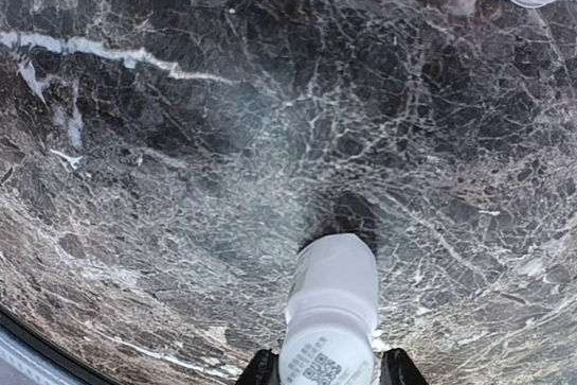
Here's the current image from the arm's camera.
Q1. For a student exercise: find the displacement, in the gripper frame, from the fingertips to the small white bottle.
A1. Expressed in the hand's own frame, the displacement to the small white bottle is 0 millimeters to the right, 14 millimeters up and 8 millimeters forward.

